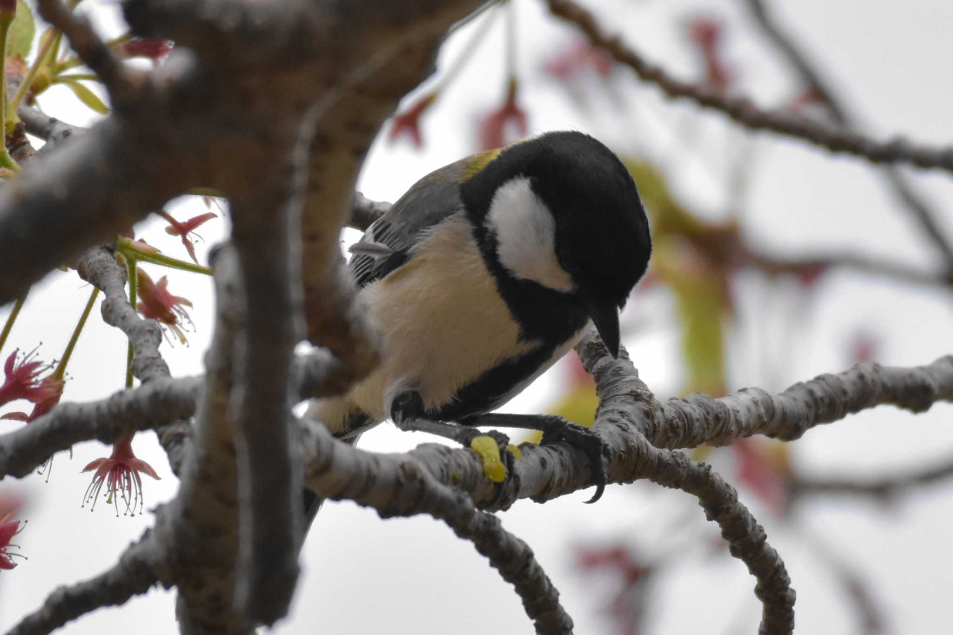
Range to the bird at (491, 288)? A rough figure will do.
Answer: 30 centimeters
